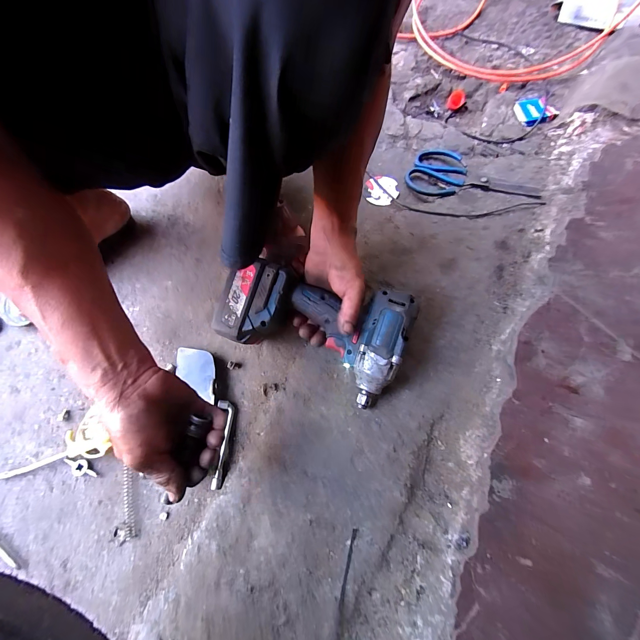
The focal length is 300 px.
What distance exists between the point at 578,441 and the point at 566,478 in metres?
0.048

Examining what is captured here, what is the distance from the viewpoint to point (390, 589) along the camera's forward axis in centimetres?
32.5

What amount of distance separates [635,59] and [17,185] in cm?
105.5

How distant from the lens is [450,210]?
0.508 m

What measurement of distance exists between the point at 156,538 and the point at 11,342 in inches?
14.39

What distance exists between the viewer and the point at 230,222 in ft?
0.728

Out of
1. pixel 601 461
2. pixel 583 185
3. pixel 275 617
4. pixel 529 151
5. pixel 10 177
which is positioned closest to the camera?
pixel 10 177

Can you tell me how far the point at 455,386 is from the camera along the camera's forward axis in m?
0.397

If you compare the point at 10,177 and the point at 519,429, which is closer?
the point at 10,177

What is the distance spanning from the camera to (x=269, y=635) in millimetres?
308

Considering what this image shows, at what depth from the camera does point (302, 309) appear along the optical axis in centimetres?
39.5

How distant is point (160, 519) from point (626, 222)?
80.2 centimetres

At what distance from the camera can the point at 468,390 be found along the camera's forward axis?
39.6cm

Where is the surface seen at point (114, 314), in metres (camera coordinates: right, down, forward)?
(-0.194, -0.005, 0.283)

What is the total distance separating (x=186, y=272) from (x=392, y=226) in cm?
35.6

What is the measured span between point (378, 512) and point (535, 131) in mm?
775

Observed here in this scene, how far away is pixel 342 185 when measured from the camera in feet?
1.175

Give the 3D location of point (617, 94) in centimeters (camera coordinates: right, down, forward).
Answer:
(58.5, -44.4, 59.0)

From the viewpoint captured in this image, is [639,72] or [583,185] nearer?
[583,185]

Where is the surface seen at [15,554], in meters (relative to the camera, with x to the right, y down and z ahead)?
(-0.367, 0.283, 0.362)

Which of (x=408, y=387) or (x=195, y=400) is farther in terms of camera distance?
(x=408, y=387)

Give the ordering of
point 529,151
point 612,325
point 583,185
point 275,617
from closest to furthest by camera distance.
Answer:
point 275,617, point 612,325, point 583,185, point 529,151

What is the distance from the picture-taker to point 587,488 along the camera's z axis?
346 millimetres
